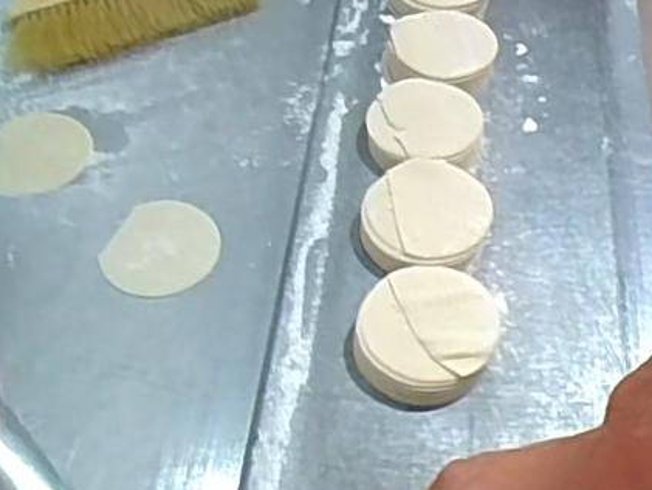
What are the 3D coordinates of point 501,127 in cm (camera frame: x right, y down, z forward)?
(14.0, -9.4, 68.6)

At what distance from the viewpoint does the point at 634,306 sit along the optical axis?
22.95 inches

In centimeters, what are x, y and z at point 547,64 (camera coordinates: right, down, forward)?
(19.1, -15.5, 73.1)

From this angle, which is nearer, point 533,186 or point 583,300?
point 583,300

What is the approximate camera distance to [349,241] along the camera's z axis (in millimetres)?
625

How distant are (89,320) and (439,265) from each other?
244mm

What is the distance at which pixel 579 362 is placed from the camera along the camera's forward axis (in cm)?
56.3

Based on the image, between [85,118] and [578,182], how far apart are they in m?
0.400

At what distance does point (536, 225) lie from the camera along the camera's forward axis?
2.063 feet

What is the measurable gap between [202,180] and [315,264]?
12.9cm

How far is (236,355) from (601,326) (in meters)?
0.247

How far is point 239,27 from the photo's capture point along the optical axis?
0.782m

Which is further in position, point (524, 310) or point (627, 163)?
point (627, 163)

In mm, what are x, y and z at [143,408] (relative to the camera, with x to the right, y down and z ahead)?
(-116, 104, 573)

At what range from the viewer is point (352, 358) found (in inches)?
22.12

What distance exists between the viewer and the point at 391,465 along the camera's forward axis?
527 millimetres

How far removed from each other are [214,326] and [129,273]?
3.03 inches

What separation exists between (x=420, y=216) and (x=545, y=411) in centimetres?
15.5

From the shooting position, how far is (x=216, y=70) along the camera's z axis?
752 millimetres

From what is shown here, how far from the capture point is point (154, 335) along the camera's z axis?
0.606 meters

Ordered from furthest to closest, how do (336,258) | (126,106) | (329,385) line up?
(126,106) > (336,258) > (329,385)

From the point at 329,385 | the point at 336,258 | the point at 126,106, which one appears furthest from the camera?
the point at 126,106
